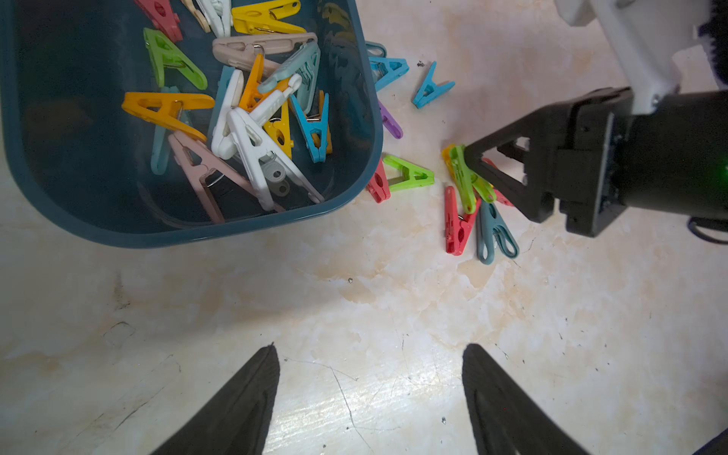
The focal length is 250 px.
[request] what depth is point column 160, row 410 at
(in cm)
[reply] 15.0 cm
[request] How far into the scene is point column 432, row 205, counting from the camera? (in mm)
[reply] 227 mm
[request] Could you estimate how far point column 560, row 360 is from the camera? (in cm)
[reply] 23.9 cm
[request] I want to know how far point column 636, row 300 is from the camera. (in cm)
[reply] 28.3 cm
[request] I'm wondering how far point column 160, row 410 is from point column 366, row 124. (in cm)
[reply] 20.2 cm
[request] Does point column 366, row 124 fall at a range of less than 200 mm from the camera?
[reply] yes
